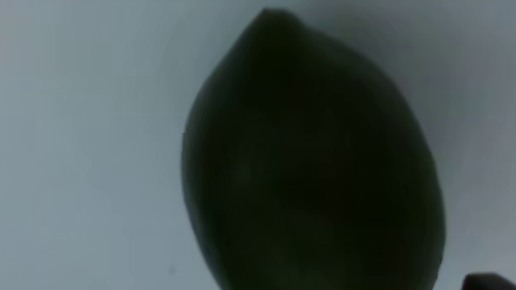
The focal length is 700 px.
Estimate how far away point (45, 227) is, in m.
0.219
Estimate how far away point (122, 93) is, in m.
0.201
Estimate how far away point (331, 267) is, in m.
0.148
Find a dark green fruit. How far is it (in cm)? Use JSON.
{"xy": [312, 196], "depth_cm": 14.6}
